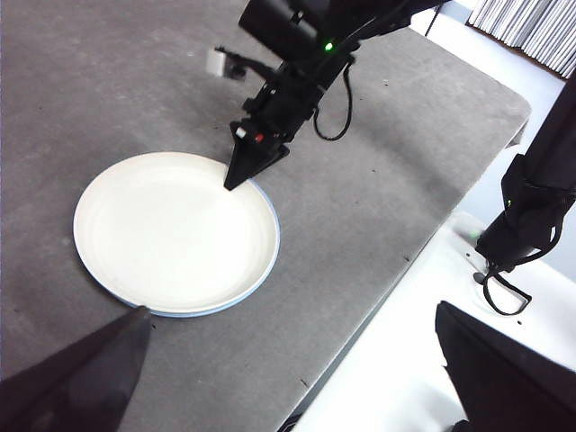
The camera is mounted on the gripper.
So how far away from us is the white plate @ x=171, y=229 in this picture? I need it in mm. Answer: 472 millimetres
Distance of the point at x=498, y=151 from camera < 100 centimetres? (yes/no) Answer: Yes
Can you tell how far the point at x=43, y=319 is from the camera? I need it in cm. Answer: 38.3 centimetres
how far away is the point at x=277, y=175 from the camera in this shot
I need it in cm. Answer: 57.4 centimetres
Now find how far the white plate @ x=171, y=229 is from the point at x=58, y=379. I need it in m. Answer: 0.402 metres
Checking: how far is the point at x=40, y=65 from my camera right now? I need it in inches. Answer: 23.7 inches
